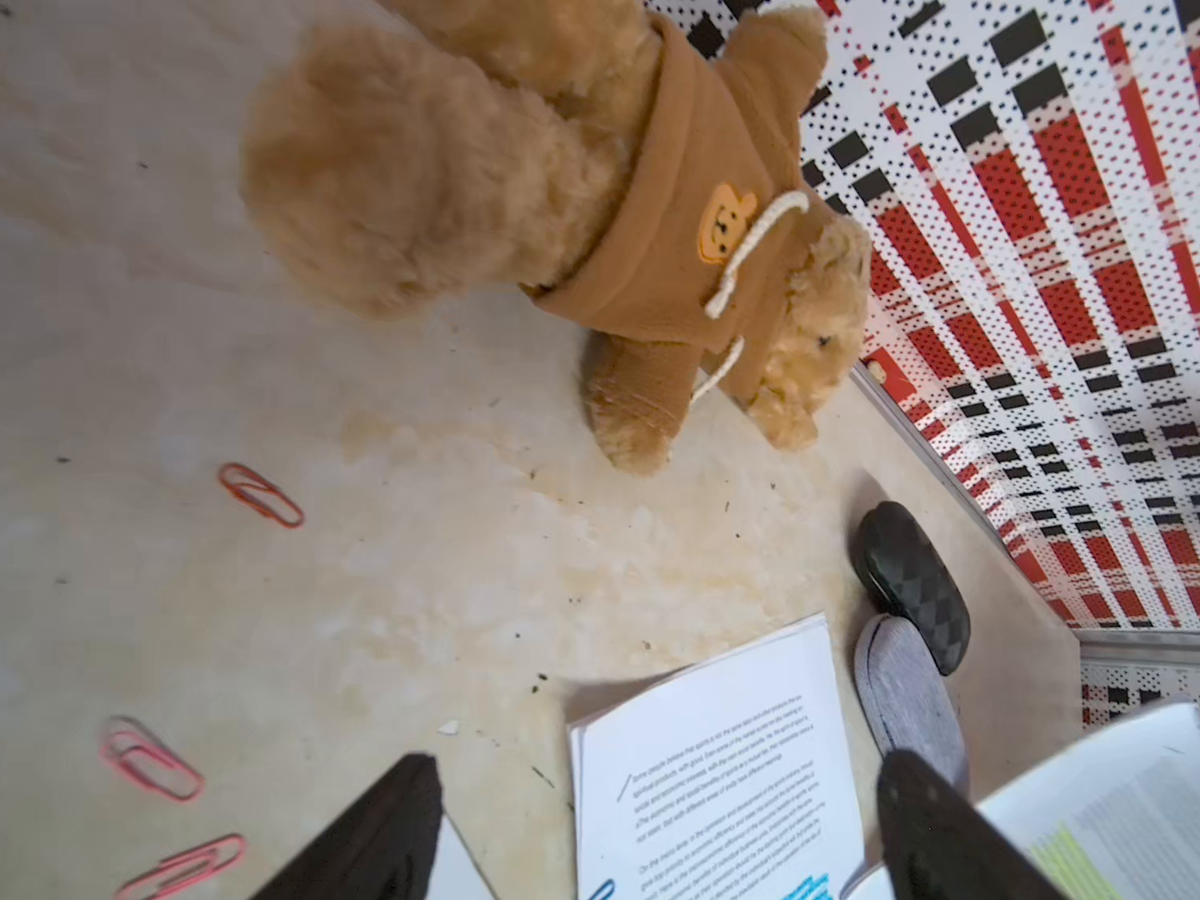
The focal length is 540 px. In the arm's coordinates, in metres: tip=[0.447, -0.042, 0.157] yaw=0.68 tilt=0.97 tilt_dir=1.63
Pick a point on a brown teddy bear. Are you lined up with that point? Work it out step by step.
Brown teddy bear: pixel (543, 151)
Going straight down, the gripper lands at: (405, 703)
Error right in the picture ≈ -0.006 m, ignoring height (the point only appears right of the landing spot because of the viewpoint)
Error up in the picture ≈ 0.158 m
Picture right, in the arm's axes = (cos(yaw), sin(yaw)) = (cos(0.68), sin(0.68)) = (0.778, 0.629)
Picture up, in the arm's axes = (-sin(yaw), cos(yaw)) = (-0.629, 0.778)
Move = error right · picture right + error up · picture up = -0.006 · (0.778, 0.629) + 0.158 · (-0.629, 0.778) = (-0.104, 0.119) m
New position = tip + move = (0.447, -0.042) + (-0.104, 0.119) = (0.343, 0.077) m
Length of the move = √((-0.104)² + 0.119²) = 0.158 m
Lined up (within 0.02 m)? 0.158 ≥ 0.02, so no
